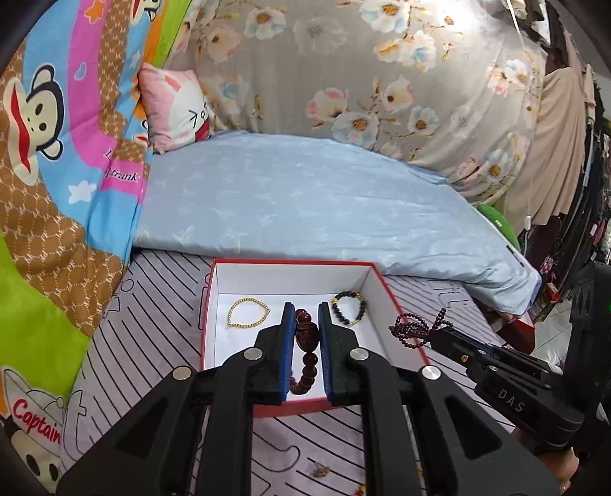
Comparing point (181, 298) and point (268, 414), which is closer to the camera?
point (268, 414)

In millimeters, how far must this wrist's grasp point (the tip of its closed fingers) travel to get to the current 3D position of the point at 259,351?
55

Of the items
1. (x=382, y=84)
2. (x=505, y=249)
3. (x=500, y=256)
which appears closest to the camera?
(x=500, y=256)

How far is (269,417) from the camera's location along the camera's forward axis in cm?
19.3

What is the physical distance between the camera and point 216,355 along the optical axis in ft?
0.786

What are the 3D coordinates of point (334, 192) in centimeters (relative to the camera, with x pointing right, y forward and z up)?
(7.7, 60.9, 14.7)

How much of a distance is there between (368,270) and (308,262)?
0.097 m

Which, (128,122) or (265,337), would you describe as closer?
(265,337)

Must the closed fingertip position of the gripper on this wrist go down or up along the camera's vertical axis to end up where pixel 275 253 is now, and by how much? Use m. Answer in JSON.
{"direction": "up", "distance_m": 0.026}

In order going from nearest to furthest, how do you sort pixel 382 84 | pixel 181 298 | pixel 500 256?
1. pixel 181 298
2. pixel 500 256
3. pixel 382 84

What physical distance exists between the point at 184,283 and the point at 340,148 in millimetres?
886

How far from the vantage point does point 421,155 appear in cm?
104.3

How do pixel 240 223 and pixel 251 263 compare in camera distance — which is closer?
pixel 251 263

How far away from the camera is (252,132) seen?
3.203 ft

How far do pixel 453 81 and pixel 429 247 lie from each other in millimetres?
929

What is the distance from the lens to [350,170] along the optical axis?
830 millimetres

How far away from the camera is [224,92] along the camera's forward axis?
822 mm

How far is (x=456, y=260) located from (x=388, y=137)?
78.8 cm

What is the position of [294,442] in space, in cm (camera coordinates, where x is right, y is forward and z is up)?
(-1.1, 17.5, -19.5)

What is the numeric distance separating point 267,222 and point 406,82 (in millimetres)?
936

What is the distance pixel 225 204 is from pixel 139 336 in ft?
0.987

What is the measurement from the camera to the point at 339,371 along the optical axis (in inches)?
2.81

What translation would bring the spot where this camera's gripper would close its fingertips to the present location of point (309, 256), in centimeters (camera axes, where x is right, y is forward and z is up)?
(0.7, 24.3, 2.1)

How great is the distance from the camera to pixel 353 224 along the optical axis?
1.607 feet

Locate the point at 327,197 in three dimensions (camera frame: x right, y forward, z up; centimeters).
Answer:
(5.5, 57.0, 12.3)

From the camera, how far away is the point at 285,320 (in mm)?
104

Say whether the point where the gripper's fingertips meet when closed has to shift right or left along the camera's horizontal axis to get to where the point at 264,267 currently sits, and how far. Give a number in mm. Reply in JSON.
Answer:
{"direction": "left", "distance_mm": 53}
